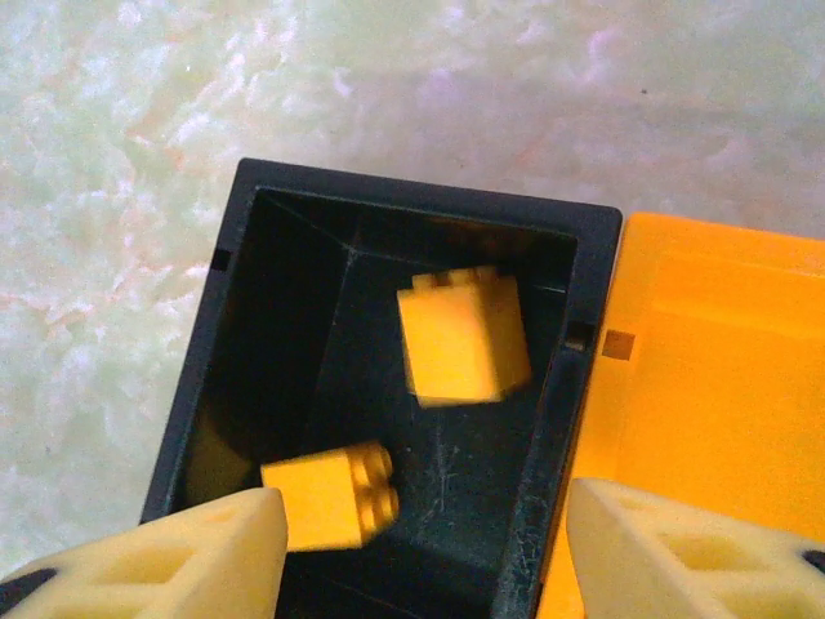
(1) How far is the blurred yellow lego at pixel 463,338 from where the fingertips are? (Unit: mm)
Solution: Around 85 millimetres to the blurred yellow lego at pixel 463,338.
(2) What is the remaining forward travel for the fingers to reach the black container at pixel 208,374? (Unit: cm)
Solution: 6.7 centimetres in the pointing direction.
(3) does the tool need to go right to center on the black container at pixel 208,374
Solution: No
